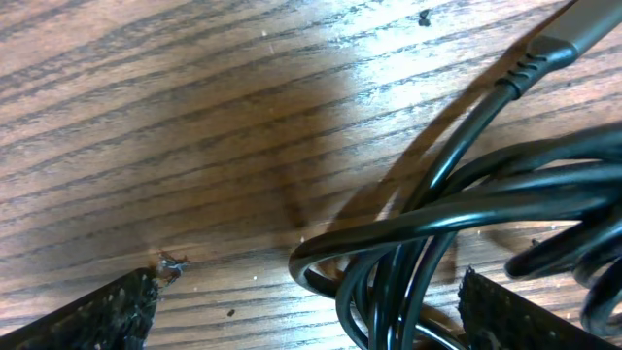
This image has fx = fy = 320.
depth reading for the spot at pixel x=386, y=252 = 72 mm
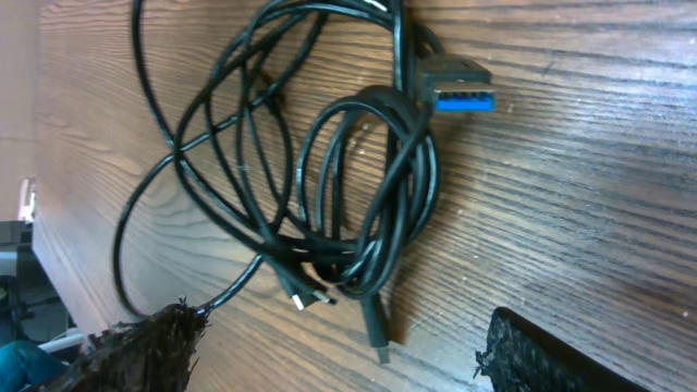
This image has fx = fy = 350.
depth reading for the spot at pixel x=271, y=98 = 210 mm
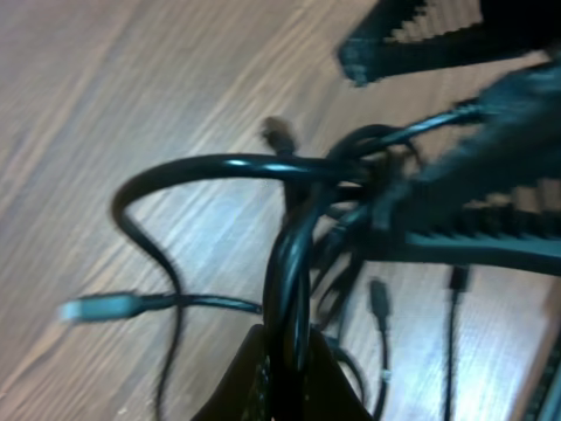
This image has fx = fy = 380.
depth reading for the spot at pixel x=73, y=136 = 329 mm
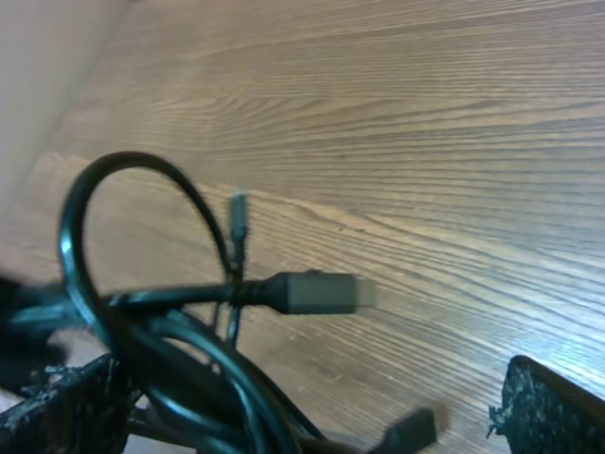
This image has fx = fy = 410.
depth reading for the spot at pixel x=28, y=295 = 113 mm
